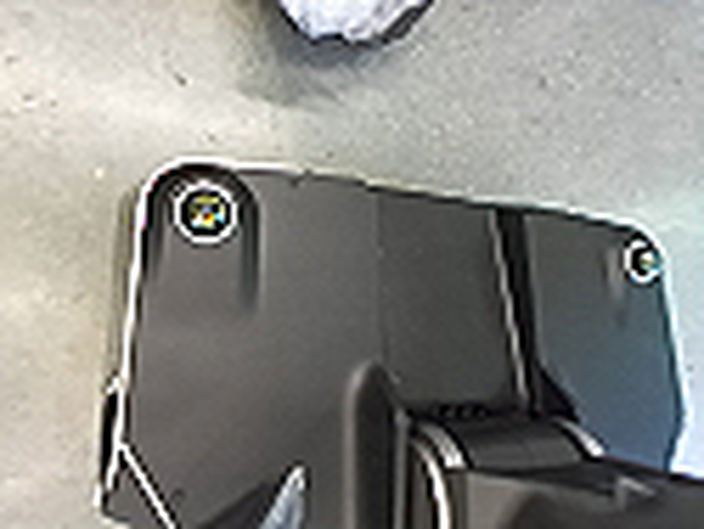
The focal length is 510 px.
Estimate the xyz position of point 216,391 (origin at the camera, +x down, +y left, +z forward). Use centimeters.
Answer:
(11.1, 11.8, 45.1)

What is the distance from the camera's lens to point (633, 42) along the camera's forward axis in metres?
1.15

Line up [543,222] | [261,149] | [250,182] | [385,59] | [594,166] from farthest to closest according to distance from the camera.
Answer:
[594,166] > [385,59] > [261,149] > [543,222] > [250,182]

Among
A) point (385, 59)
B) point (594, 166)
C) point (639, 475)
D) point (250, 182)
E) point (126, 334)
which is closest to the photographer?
point (639, 475)

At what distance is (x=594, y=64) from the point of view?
1094mm

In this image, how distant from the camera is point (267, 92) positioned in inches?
31.98

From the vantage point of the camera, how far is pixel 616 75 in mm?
1116

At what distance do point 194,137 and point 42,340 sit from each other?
0.34 metres

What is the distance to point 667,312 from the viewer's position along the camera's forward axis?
0.67m

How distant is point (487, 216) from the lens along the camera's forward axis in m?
0.66

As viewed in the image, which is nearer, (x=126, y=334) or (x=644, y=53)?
(x=126, y=334)

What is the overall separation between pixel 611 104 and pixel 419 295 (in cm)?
82.0

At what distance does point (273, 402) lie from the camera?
0.46 meters

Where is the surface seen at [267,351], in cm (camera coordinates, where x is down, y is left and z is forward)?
(8.0, 7.7, 47.0)

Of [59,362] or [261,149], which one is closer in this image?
[59,362]

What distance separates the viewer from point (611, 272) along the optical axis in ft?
2.12

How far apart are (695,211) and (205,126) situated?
1.11m

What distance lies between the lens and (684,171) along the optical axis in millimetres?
1173

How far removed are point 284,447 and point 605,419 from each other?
1.267 feet

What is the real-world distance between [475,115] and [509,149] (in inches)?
3.79

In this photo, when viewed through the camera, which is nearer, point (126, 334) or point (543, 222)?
point (126, 334)

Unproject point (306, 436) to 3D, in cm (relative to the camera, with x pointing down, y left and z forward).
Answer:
(15.3, 4.0, 45.7)

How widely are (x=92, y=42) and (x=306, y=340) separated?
0.56 metres
